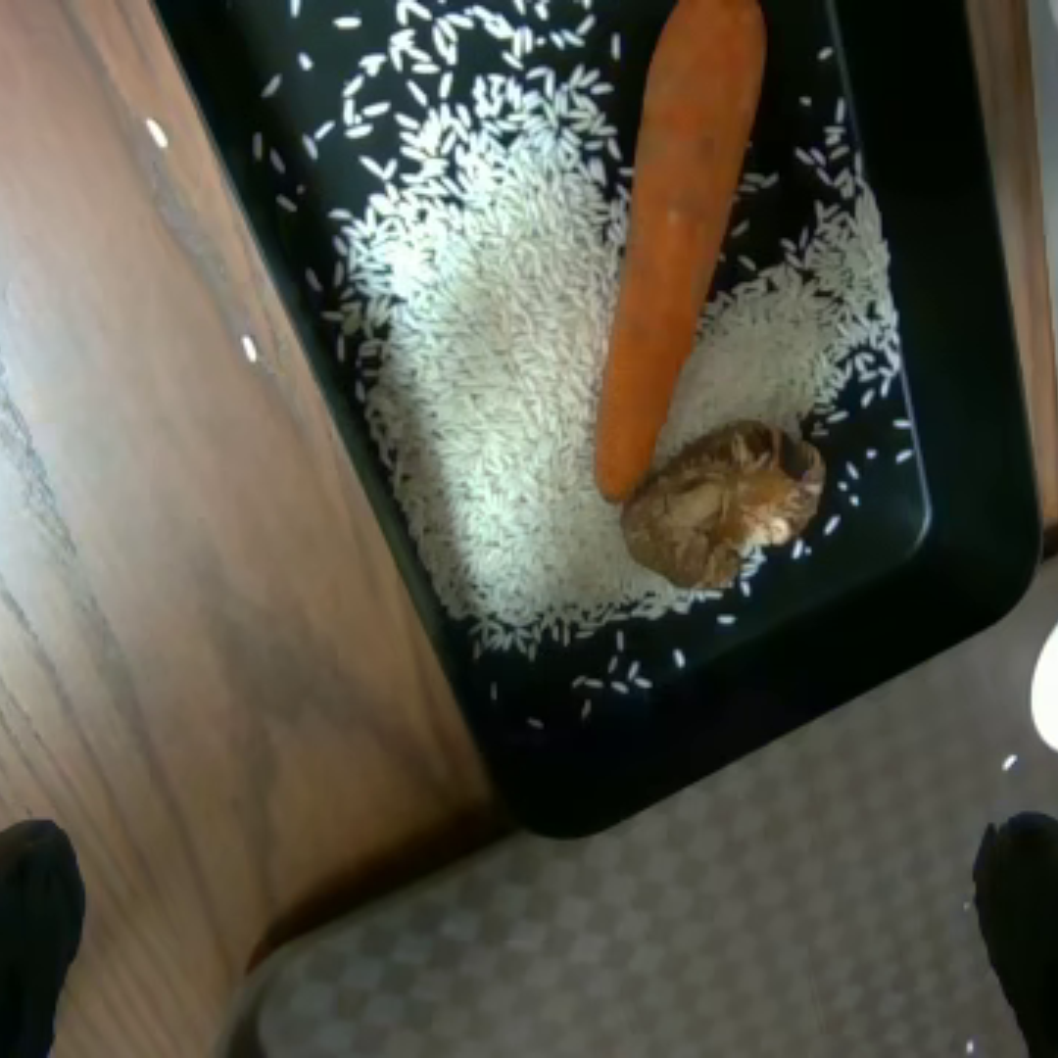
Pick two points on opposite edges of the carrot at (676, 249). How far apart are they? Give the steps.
Actual size ~ 2.3 cm
Edge pixels: (628, 238), (714, 258)
Size in the image = sqrt((714 - 628)**2 + (258 - 238)**2) = 88 px
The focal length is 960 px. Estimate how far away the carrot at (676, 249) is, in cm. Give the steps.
Depth = focal length * actual size / size in the image = 960 * 2.3 / 88 = 25.1 cm
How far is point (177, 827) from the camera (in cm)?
28.1
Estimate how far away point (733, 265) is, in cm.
27.9
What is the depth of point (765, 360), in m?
0.29
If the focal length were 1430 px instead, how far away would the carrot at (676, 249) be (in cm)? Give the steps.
Depth = focal length * actual size / size in the image = 1430 * 2.3 / 88 = 37.4 cm
